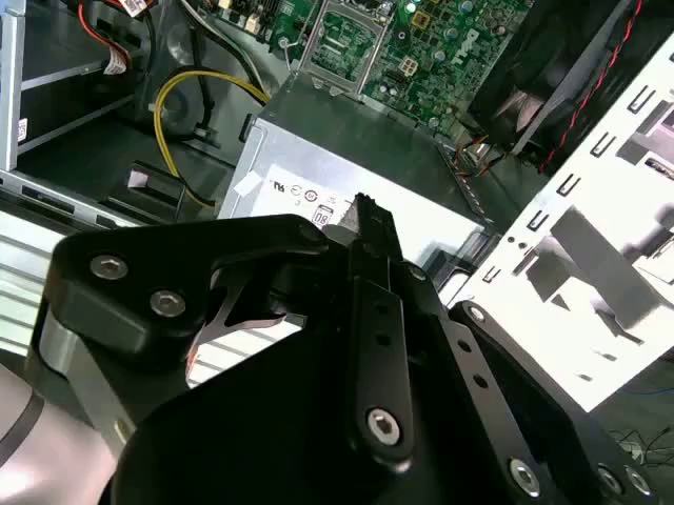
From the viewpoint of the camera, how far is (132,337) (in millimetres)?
70

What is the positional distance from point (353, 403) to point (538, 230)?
7.03 inches

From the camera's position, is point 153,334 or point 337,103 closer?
point 153,334

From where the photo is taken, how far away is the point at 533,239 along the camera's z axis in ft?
0.697

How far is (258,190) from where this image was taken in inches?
8.65

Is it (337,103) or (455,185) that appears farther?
(337,103)

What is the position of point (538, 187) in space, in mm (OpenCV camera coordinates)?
(109, -33, 223)

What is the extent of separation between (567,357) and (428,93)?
366 millimetres

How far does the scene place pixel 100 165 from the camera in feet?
0.911

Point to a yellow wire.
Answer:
(157,118)

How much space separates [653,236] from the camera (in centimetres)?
39.6

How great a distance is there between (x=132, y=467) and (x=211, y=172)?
12.53 inches

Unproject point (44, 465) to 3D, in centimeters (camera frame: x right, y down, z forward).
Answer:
(-26.2, 19.5, 37.2)

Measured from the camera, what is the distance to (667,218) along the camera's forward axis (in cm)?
38.3

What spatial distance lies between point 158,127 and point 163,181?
0.234 feet

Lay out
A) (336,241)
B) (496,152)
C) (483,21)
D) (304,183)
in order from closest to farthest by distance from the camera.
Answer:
1. (336,241)
2. (304,183)
3. (496,152)
4. (483,21)

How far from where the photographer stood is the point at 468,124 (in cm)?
31.1

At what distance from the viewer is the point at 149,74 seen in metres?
0.330
